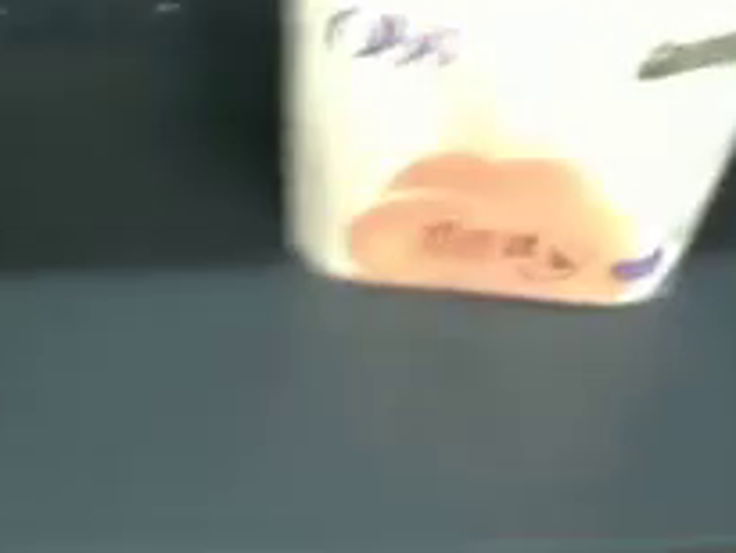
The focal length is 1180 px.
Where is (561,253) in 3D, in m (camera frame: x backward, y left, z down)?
(-0.441, -0.068, -0.007)

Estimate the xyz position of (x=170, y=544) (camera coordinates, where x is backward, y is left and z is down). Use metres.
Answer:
(-0.378, 0.065, 0.088)

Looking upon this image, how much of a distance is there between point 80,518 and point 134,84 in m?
0.232

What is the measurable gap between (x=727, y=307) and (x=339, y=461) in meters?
0.172

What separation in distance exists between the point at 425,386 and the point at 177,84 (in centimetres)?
20.0

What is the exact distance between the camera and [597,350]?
455 mm

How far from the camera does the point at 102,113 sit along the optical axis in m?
0.528

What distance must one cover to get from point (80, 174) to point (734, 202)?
277 millimetres

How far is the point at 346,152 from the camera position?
16.28 inches

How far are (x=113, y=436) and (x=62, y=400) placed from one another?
25 millimetres

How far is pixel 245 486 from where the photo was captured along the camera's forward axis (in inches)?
15.63

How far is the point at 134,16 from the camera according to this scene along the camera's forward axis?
0.572 metres

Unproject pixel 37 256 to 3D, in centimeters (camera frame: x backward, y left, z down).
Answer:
(-46.6, 13.3, -0.7)

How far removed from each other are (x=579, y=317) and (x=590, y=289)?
0.046ft

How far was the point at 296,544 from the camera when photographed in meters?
0.382

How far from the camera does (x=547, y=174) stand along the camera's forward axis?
0.411 m

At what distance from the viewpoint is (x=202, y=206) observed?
49.2 centimetres

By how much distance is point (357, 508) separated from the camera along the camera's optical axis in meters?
0.395
